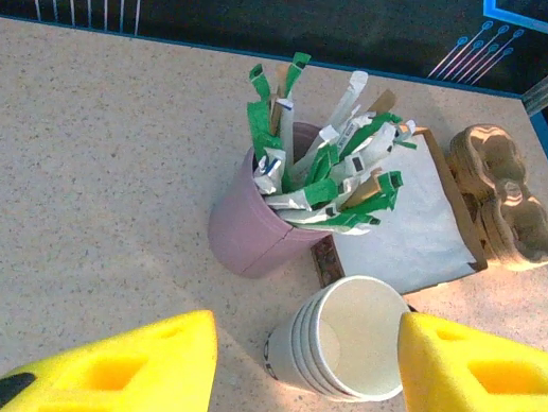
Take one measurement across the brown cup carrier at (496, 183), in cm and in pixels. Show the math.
Actual span ≈ 21.1 cm
Endpoints: (473, 126), (531, 268)
Span in the image = sqrt((531 - 473)^2 + (268 - 126)^2) = 153 px
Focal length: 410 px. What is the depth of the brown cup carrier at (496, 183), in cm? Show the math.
Depth = focal length * actual span / span in the image = 410 * 21.1 / 153 = 56.5 cm
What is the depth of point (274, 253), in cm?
37.3
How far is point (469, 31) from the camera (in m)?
0.667
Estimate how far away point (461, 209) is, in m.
0.561
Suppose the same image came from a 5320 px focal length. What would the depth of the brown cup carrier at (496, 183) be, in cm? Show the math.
Depth = focal length * actual span / span in the image = 5320 * 21.1 / 153 = 733.7 cm
